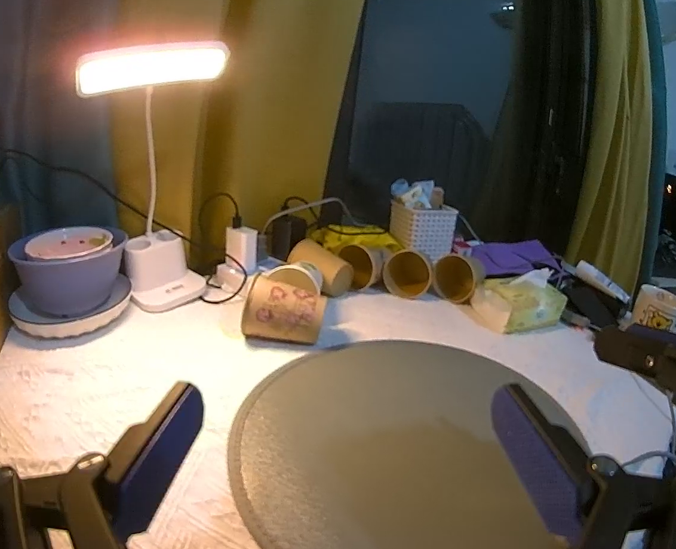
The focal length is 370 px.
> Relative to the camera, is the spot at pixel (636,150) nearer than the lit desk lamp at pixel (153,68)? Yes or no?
no
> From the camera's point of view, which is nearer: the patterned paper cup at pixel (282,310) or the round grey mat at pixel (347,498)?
The round grey mat, it seems.
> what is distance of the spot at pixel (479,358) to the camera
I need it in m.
0.394 metres.
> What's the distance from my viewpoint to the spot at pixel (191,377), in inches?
Looks like 12.6 inches.
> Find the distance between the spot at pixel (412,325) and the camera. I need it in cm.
46.9 centimetres, roughly.
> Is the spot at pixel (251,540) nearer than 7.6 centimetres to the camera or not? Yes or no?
no
